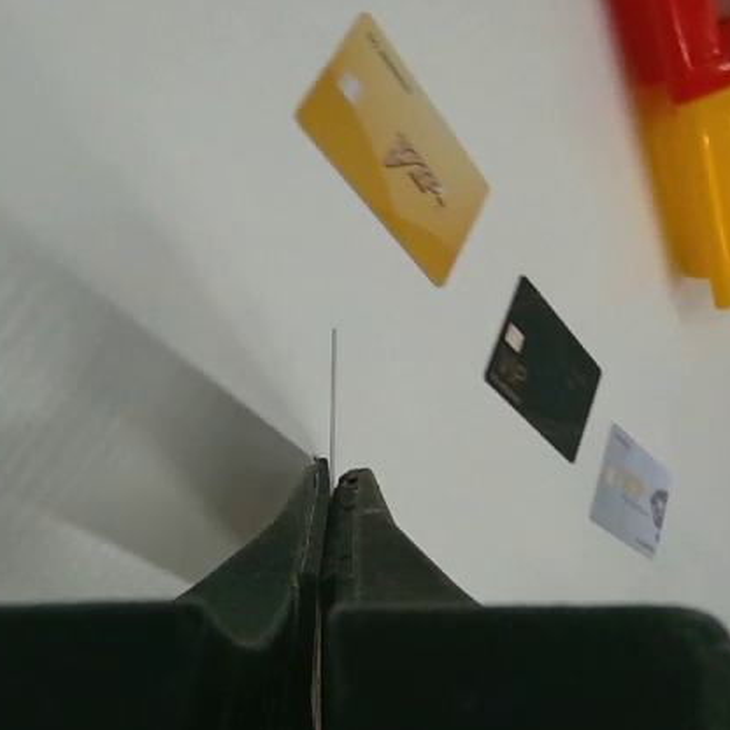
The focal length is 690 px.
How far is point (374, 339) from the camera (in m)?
0.242
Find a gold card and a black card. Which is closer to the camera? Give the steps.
Gold card: at (365, 113), depth ≈ 23.6 cm
Black card: at (541, 371), depth ≈ 31.6 cm
Compare the depths: 23.6 < 31.6
Answer: gold card
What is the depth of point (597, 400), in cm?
35.3
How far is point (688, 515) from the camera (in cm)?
43.9
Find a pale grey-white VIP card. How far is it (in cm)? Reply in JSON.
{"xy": [630, 499], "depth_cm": 38.2}
